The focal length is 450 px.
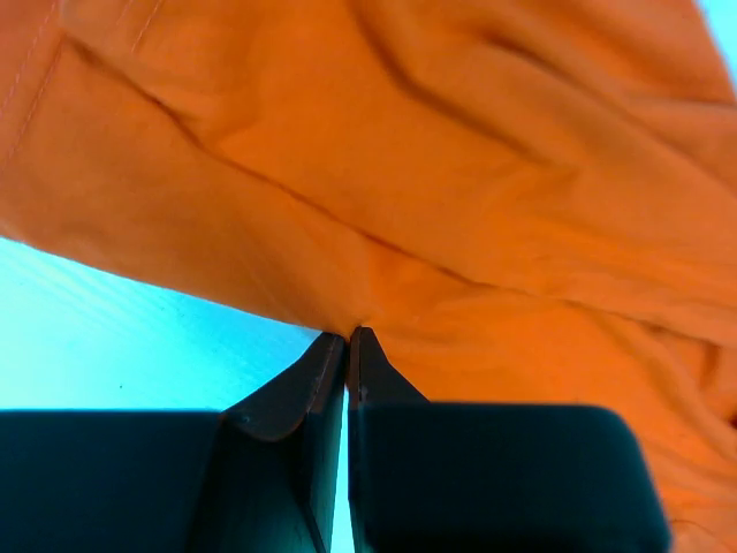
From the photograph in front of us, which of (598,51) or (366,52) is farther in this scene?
(598,51)

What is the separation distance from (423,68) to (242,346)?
0.128 meters

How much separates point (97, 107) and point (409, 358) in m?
0.152

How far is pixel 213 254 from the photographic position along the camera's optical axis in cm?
16.9

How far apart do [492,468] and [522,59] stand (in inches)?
6.88

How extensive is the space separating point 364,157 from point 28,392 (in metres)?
0.156

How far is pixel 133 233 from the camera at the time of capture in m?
0.160

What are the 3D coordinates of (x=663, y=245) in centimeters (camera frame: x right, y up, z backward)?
(14.4, 1.8, -21.4)

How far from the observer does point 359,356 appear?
0.357ft

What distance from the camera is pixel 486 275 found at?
19.4 cm

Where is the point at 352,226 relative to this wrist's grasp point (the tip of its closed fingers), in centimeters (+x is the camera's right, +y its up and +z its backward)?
(0.1, 4.0, -3.0)

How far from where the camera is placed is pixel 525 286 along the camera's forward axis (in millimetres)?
202

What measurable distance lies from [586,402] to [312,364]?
19.4 centimetres

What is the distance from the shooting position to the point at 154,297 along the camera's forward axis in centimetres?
17.2

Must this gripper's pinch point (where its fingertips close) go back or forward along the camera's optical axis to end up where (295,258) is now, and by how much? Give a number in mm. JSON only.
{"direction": "forward", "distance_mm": 24}

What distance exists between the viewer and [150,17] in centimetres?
13.5

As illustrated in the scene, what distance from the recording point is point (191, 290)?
0.175m

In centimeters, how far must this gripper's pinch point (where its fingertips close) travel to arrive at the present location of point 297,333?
5.0

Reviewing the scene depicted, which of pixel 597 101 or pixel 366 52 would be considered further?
pixel 597 101

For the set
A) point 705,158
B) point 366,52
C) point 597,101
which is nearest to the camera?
point 366,52

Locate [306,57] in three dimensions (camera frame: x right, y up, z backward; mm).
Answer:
(-19, 77, -153)

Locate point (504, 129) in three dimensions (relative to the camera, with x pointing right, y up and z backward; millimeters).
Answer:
(55, 60, -174)

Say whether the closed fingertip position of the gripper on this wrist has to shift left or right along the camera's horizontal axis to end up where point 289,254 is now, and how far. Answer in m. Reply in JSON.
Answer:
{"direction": "left", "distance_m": 0.023}

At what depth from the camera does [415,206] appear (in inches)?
7.01

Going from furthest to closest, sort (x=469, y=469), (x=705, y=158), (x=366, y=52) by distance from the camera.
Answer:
(x=705, y=158) > (x=366, y=52) > (x=469, y=469)

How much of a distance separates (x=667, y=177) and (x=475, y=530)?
221 mm

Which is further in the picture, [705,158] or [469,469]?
[705,158]
